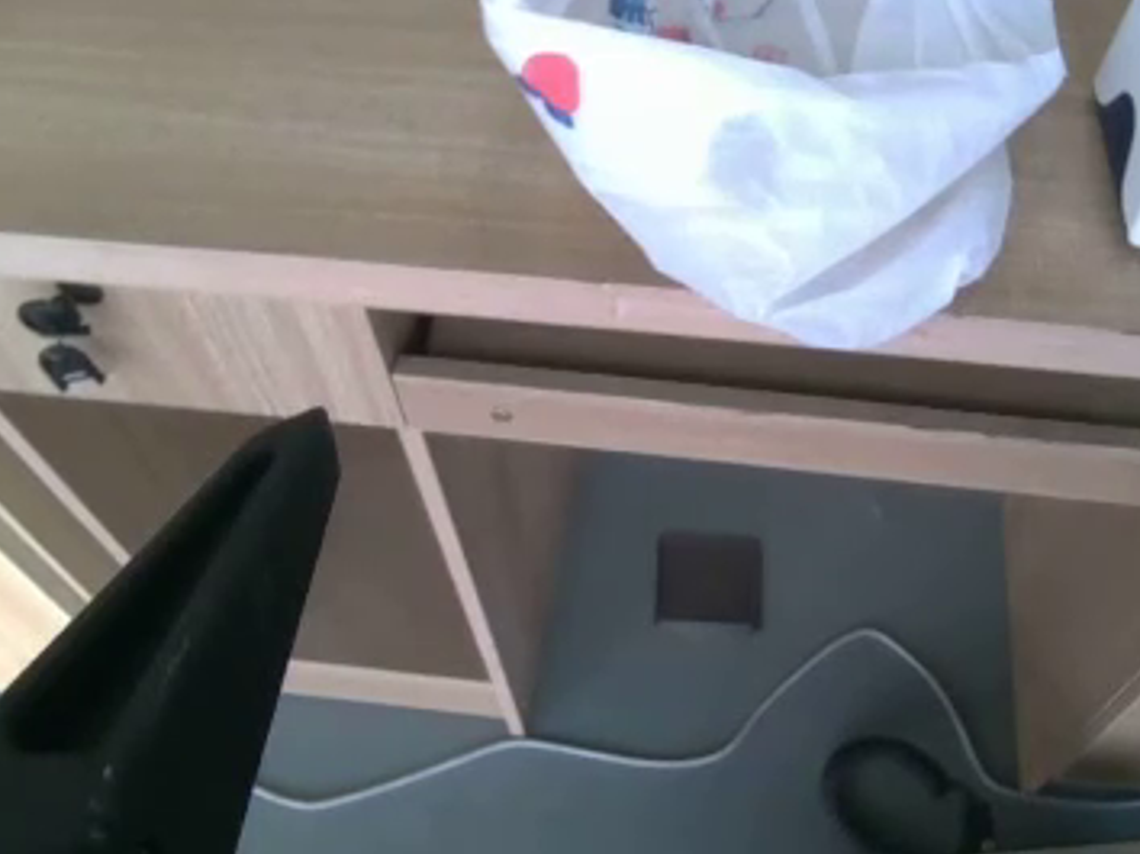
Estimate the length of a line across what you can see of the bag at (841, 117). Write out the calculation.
True span: about 20.8 cm
Endpoints: (539, 117), (1028, 117)
Span in the image = 1028 - 539 = 489 px
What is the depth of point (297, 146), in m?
0.498
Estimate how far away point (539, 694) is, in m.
1.090
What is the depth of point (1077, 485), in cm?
56.2
